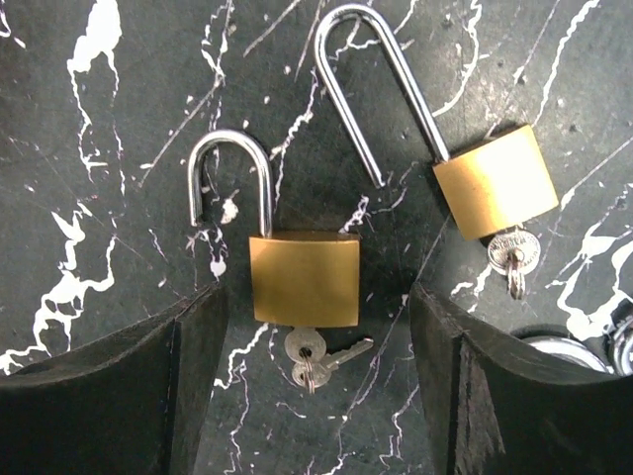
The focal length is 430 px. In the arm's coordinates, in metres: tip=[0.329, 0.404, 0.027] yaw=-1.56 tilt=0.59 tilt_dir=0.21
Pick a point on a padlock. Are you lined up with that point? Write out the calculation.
Padlock: pixel (305, 261)
Going straight down, the gripper lands at: (316, 292)
Error right in the picture ≈ -0.003 m
Error up in the picture ≈ 0.014 m
Picture right, in the arm's axes = (cos(yaw), sin(yaw)) = (cos(-1.56), sin(-1.56)) = (0.011, -1.000)
Picture up, in the arm's axes = (-sin(yaw), cos(yaw)) = (1.000, 0.011)
Move = error right × picture right + error up × picture up = -0.003 × (0.011, -1.000) + 0.014 × (1.000, 0.011) = (0.014, 0.003) m
Goal = tip + move = (0.329, 0.404) + (0.014, 0.003) = (0.343, 0.407) m
Length of the move = √(0.014² + 0.003²) = 0.014 m
Lined up (within 0.02 m)? 0.014 < 0.02, so yes
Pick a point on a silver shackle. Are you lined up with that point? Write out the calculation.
Silver shackle: pixel (223, 136)
Going straight down, the gripper lands at: (316, 292)
Error right in the picture ≈ -0.029 m
Error up in the picture ≈ 0.053 m
Picture right, in the arm's axes = (cos(yaw), sin(yaw)) = (cos(-1.56), sin(-1.56)) = (0.011, -1.000)
Picture up, in the arm's axes = (-sin(yaw), cos(yaw)) = (1.000, 0.011)
Move = error right × picture right + error up × picture up = -0.029 × (0.011, -1.000) + 0.053 × (1.000, 0.011) = (0.053, 0.030) m
Goal = tip + move = (0.329, 0.404) + (0.053, 0.030) = (0.382, 0.434) m
Length of the move = √(0.053² + 0.030²) = 0.061 m
Lined up (within 0.02 m)? 0.061 ≥ 0.02, so no
